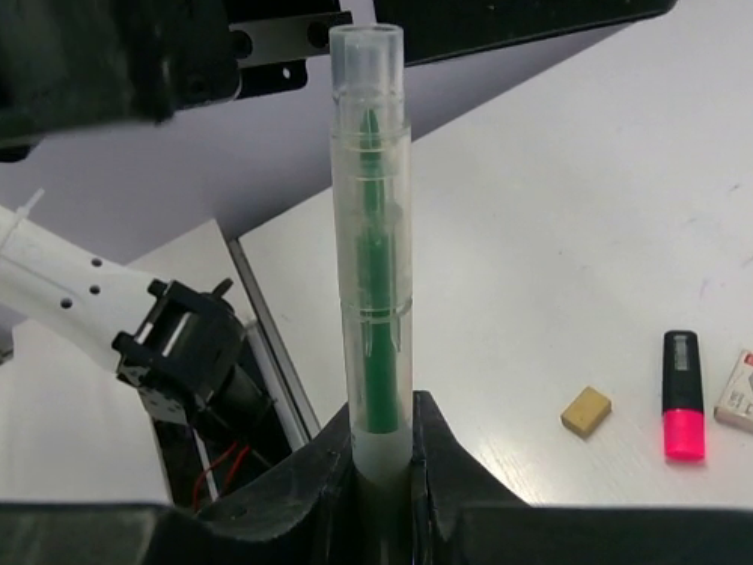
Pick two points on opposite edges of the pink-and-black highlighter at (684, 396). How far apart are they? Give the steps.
Real size ≈ 2.6 cm
Edge pixels: (663, 396), (702, 396)
Apparent size = 702 - 663 = 39 px
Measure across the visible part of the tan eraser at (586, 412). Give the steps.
Real size ≈ 3.5 cm
Edge pixels: (571, 430), (602, 395)
Apparent size = √((602 - 571)² + (430 - 395)²) = 47 px
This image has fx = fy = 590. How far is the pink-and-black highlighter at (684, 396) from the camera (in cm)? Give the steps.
Distance from the camera = focal length · real size / apparent size = 590 · 2.6 / 39 = 39.3 cm
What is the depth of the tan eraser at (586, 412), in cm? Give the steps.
Distance from the camera = focal length · real size / apparent size = 590 · 3.5 / 47 = 43.9 cm
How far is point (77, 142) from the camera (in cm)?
59.3
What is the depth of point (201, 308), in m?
0.425
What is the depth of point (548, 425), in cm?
44.7
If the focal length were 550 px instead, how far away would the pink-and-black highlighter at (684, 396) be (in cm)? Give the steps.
Distance from the camera = focal length · real size / apparent size = 550 · 2.6 / 39 = 36.7 cm
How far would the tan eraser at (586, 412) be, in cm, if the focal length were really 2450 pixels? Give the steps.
Distance from the camera = focal length · real size / apparent size = 2450 · 3.5 / 47 = 182.4 cm
